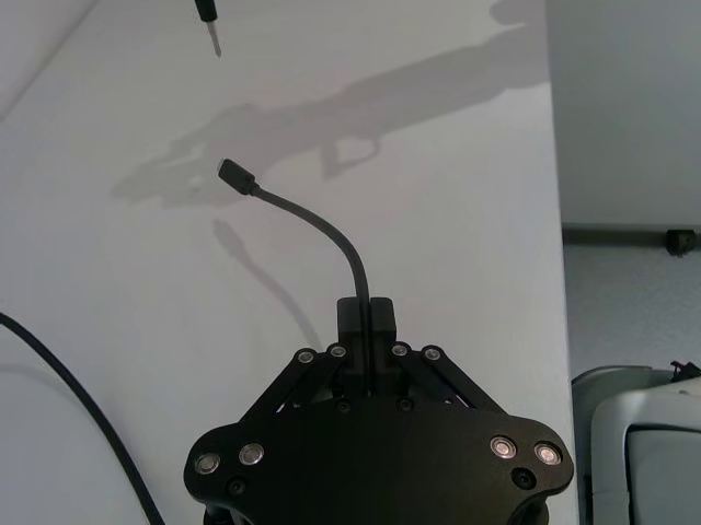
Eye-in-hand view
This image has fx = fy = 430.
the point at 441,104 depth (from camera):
34.0 centimetres
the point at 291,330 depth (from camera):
25.2 centimetres
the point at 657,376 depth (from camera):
95.0 centimetres
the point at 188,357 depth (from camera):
25.4 centimetres
